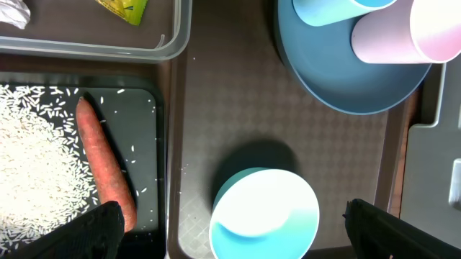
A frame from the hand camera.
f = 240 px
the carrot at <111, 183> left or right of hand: left
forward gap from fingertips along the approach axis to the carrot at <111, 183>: 4.0 inches
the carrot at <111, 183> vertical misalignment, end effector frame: 2.7 inches down
